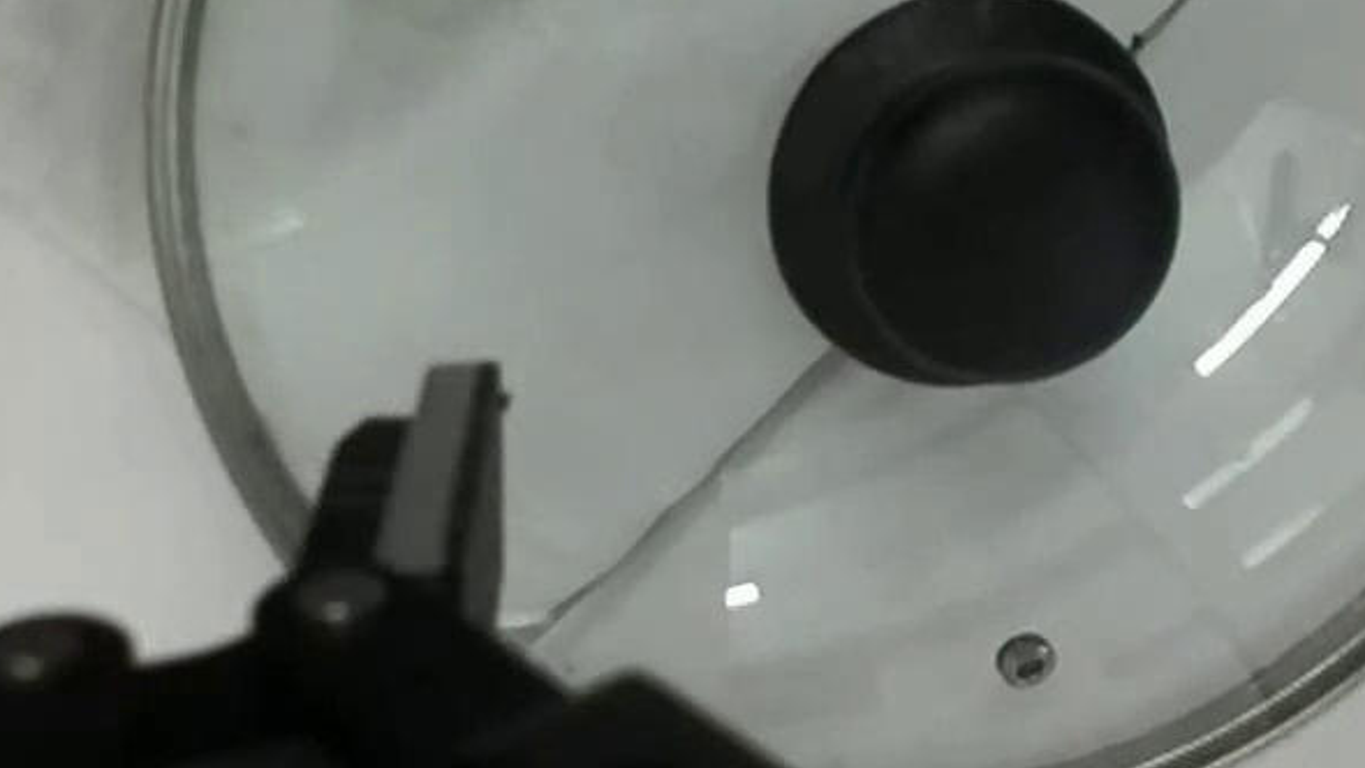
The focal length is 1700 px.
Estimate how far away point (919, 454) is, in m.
0.296
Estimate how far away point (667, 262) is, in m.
0.290
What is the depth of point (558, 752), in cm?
9.3
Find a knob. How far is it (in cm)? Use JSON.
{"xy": [1007, 195], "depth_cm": 23.4}
